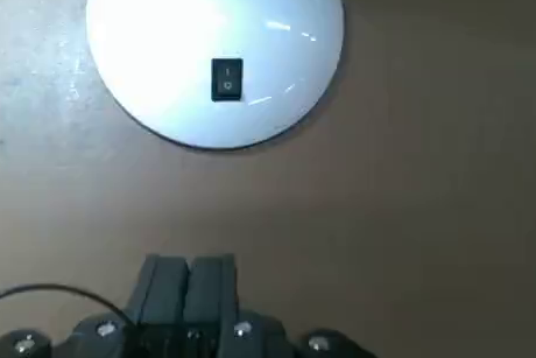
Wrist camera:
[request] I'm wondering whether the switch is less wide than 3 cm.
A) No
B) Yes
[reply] B)
